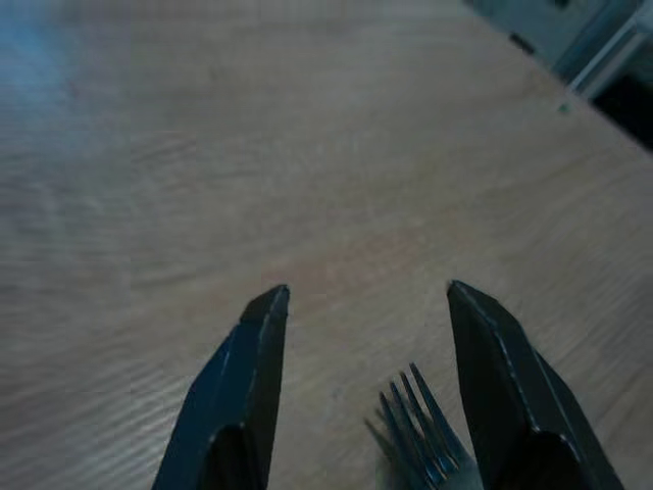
1. How far is pixel x=438, y=226 from me, looking through this camera?
About 27.9 cm.
2. Estimate how far from the lens pixel x=27, y=473 is.
It's roughly 14.4 cm from the lens.
3. Pixel x=351, y=336 closer than 38 cm to the lens? (yes/no)
Yes
4. Give an estimate of the distance between pixel x=360, y=332 and pixel x=27, y=473.
It comes to 13.9 cm.
